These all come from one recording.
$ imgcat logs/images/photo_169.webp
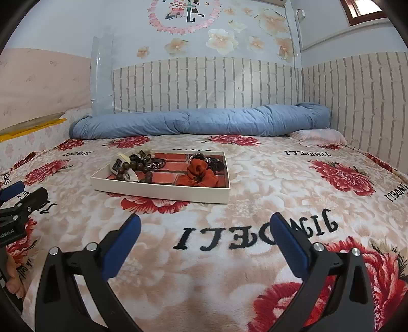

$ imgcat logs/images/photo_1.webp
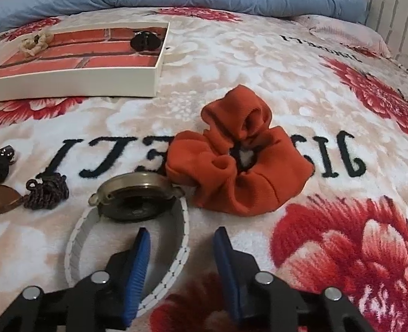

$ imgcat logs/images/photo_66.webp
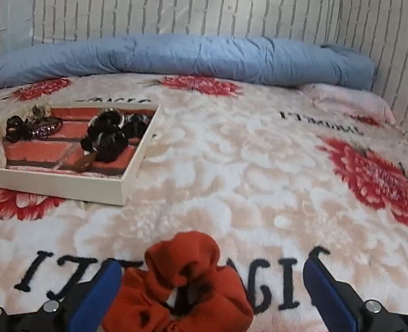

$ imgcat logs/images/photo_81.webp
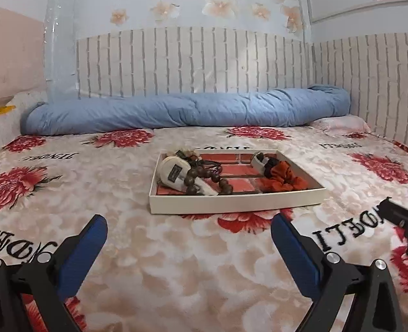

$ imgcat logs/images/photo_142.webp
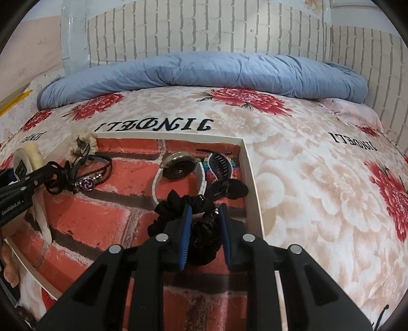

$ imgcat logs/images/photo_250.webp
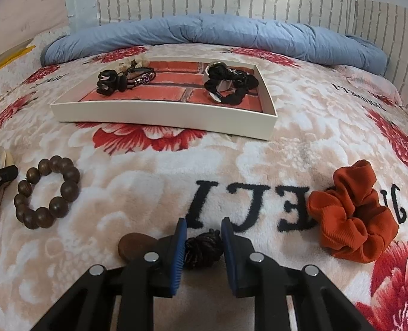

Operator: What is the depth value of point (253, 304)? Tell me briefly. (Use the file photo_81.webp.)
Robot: Depth: 16.6 centimeters.
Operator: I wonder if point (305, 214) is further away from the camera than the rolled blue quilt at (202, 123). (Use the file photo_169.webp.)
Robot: nope
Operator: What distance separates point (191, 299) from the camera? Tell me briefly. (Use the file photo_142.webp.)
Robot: Point (191, 299) sits about 9.3 centimeters away.
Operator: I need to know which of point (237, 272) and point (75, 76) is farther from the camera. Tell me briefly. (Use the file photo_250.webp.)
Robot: It's point (75, 76).
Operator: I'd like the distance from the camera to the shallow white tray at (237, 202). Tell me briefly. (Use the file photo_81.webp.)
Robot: The depth is 31.7 centimeters.
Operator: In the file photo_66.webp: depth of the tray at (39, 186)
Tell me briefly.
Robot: I'd estimate 21.6 centimeters.
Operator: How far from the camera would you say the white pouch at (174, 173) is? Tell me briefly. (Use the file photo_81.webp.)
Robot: Maybe 37.2 centimeters.
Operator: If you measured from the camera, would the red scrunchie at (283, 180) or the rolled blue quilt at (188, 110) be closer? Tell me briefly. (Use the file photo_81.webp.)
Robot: The closer one is the red scrunchie.
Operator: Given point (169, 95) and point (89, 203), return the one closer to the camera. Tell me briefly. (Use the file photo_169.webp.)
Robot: Point (89, 203) is in front.
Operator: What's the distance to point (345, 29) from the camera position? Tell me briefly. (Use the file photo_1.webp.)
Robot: 66.1 centimeters from the camera.
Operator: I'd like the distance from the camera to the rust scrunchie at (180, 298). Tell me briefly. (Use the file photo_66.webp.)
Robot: 14.7 centimeters.
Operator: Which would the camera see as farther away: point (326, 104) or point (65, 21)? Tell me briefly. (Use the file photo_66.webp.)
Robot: Point (65, 21) sits farther back.
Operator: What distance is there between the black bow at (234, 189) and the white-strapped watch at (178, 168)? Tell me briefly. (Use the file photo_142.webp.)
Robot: Looks like 6.5 centimeters.
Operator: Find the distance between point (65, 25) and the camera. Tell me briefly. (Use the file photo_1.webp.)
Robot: That's 49.4 centimeters.
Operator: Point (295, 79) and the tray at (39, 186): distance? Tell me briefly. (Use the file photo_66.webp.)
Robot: Roughly 85.7 centimeters.
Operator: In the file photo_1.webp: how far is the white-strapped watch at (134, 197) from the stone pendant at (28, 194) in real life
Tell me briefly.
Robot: About 8.2 centimeters apart.
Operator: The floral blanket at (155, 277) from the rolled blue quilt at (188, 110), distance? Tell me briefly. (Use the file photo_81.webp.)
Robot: roughly 82.3 centimeters
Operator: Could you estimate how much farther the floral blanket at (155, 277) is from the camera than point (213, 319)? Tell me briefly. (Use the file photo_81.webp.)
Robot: 4.9 centimeters behind.
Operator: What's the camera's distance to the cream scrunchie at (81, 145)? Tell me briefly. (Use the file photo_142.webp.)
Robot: Somewhere near 20.6 centimeters.
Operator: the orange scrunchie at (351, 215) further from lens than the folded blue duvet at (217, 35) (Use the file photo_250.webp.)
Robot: nope
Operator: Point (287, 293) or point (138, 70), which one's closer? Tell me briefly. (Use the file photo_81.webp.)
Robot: Point (287, 293), it seems.
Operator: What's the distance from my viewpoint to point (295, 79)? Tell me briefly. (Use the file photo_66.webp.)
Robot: Close to 78.6 centimeters.
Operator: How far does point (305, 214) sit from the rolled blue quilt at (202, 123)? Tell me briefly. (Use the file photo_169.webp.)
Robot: Estimated: 78.8 centimeters.
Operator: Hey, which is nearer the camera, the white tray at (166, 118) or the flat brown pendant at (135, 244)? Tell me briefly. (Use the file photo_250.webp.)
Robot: The closer one is the flat brown pendant.
